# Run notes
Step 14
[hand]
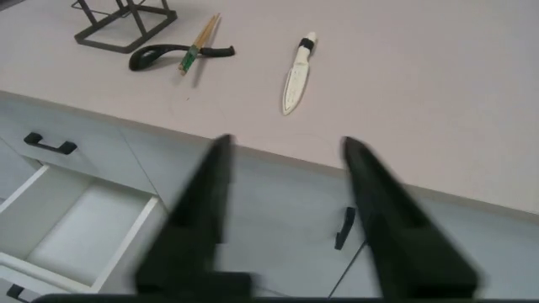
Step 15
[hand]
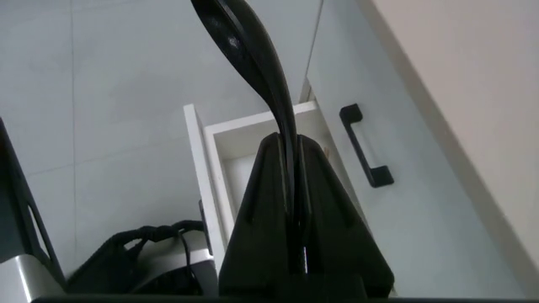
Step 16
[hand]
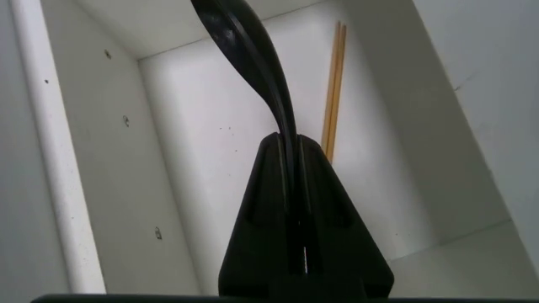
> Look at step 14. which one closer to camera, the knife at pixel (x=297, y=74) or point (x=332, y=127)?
Point (x=332, y=127) is closer to the camera.
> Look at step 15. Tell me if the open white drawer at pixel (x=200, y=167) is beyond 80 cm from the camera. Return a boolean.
false
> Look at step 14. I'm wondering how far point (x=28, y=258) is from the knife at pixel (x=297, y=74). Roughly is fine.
It's about 74 cm.
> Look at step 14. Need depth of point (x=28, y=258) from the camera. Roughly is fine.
I'd say 63 cm.
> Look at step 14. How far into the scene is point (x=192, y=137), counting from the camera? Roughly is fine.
Depth: 33 cm.
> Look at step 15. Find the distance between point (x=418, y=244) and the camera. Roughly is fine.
27 cm.
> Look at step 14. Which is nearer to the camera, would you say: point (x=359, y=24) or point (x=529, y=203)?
Point (x=529, y=203) is closest.
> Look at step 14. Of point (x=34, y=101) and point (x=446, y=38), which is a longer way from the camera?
I'd go with point (x=446, y=38).
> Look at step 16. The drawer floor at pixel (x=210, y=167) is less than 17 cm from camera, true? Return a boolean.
false
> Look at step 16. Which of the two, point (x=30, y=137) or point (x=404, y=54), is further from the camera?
Point (x=404, y=54), by depth.
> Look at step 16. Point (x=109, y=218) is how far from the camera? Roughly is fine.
It's 17 cm away.
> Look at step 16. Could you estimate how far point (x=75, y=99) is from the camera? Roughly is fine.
Close to 18 cm.
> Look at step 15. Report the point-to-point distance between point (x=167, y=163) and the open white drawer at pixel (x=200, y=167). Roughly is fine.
Approximately 65 cm.
